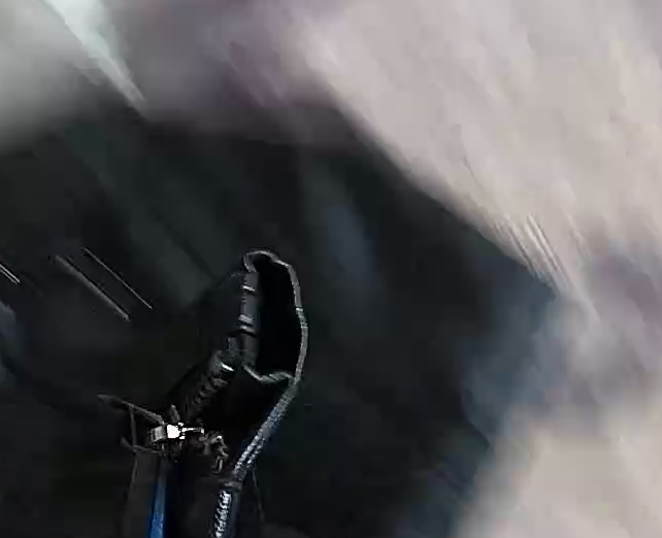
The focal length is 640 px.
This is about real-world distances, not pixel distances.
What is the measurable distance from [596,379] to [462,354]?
0.166 ft

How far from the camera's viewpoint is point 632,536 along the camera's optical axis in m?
0.194

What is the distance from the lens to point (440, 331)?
0.222m

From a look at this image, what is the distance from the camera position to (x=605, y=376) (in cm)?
21.1

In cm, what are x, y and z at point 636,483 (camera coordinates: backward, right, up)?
(-19.9, 11.1, -7.1)

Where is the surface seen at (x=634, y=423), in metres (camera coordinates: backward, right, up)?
(-0.205, 0.110, -0.051)

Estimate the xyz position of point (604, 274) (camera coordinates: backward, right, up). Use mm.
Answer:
(-218, 100, -1)

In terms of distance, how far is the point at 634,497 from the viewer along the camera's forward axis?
198mm

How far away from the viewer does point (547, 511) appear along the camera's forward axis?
8.04 inches

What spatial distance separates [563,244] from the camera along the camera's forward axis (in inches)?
8.82

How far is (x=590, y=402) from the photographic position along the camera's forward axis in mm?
210

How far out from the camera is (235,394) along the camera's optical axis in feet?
0.368

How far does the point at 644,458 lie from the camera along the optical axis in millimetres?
200
